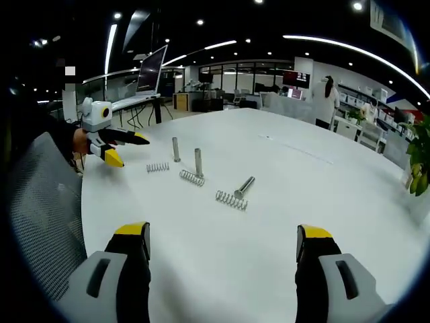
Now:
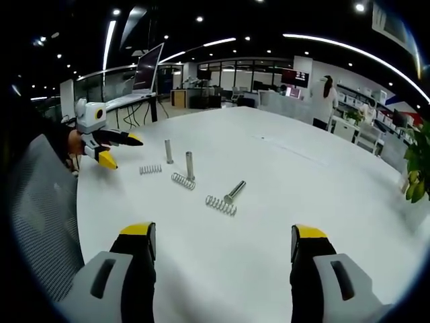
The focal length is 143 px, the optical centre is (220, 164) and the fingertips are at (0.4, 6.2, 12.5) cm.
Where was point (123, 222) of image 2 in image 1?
[125, 220]
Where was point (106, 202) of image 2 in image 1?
[111, 200]
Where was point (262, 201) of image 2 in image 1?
[271, 196]
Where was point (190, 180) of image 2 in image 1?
[199, 177]
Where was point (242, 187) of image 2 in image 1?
[251, 182]
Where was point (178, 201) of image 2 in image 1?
[187, 197]
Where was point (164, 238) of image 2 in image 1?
[167, 236]
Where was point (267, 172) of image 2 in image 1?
[273, 169]
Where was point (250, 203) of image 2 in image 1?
[260, 198]
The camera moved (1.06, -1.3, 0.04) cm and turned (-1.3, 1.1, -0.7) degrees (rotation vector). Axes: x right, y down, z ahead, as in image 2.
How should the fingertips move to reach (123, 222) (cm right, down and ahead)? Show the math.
Same point in image 1: (125, 220)
Lens distortion: too large to triangulate
Estimated depth ≈ 17.3 cm
Right of the camera ≈ -15.4 cm
Down from the camera ≈ 9.1 cm
From the fingertips = (right, down, depth) - fingertips = (-15.4, 9.1, 17.3) - (0.4, 6.2, 12.5) = (-15.8, 2.9, 4.8) cm
Would the fingertips close on that exact spot? no
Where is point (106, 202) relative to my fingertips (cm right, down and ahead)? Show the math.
Same point in image 1: (111, 200)
Lens distortion: too large to triangulate
Estimated depth ≈ 19.8 cm
Right of the camera ≈ -21.6 cm
Down from the camera ≈ 7.2 cm
From the fingertips = (right, down, depth) - fingertips = (-21.6, 7.2, 19.8) - (0.4, 6.2, 12.5) = (-22.0, 1.0, 7.3) cm
Would the fingertips close on that exact spot? no
